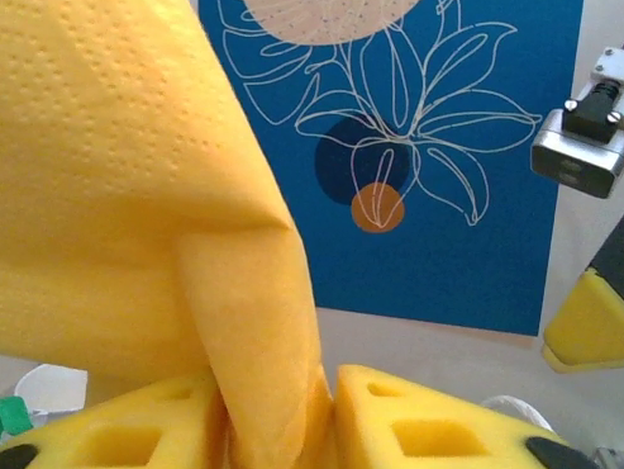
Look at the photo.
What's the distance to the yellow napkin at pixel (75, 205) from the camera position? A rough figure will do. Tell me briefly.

Close to 7cm.

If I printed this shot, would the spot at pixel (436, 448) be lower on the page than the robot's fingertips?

Yes.

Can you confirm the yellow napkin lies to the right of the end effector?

No

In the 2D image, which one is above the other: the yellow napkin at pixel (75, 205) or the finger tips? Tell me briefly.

In the 2D image, the yellow napkin at pixel (75, 205) is above the finger tips.

